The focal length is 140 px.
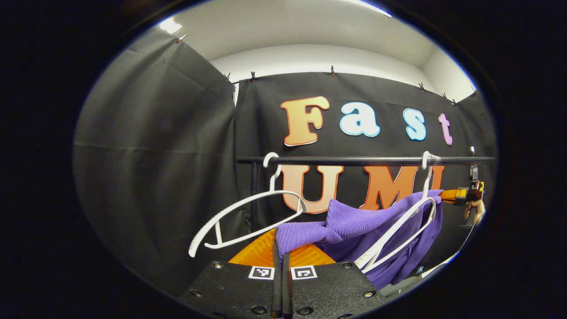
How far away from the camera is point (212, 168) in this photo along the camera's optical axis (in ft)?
2.054

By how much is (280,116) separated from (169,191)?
2.337 feet

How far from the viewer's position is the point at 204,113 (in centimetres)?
61.0

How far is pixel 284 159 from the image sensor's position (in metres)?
0.275

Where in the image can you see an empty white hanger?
(248,217)

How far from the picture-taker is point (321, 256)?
0.262ft

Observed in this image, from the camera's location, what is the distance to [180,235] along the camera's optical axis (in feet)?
1.219

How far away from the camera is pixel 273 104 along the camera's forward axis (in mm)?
822

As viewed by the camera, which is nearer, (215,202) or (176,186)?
(176,186)

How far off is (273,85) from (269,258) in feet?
3.351

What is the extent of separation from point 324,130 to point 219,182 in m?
0.629

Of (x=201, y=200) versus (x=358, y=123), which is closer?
(x=201, y=200)

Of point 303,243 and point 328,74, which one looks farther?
point 328,74

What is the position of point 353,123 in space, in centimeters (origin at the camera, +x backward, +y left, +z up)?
(-67.5, -38.3, 22.9)

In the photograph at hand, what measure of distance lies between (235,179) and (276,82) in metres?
0.776

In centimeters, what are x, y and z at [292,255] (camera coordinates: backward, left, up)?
(-8.3, -0.7, -8.0)

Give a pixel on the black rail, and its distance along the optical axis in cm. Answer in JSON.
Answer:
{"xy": [354, 160], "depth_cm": 21.2}

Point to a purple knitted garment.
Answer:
[354,221]

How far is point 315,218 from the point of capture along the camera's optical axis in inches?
27.89

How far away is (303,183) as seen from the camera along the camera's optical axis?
730 millimetres
